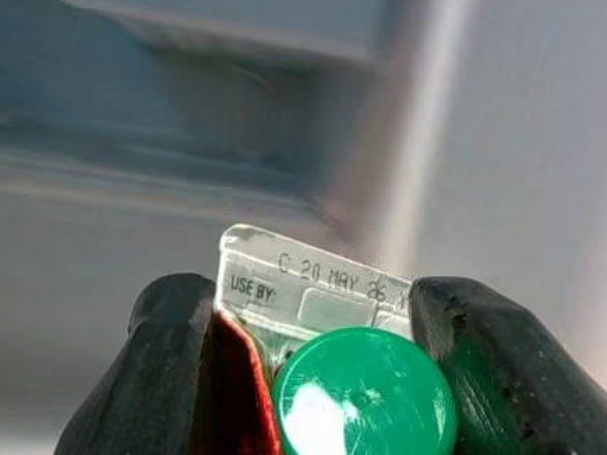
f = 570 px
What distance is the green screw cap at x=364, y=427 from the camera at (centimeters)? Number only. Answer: 7.2
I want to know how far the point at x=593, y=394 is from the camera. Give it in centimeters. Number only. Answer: 6.3
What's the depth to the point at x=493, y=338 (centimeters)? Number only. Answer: 7.2
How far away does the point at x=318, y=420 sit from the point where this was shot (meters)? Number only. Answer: 0.072
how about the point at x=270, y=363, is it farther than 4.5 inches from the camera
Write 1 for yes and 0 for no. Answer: 0
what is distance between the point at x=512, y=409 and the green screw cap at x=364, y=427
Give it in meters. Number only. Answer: 0.018
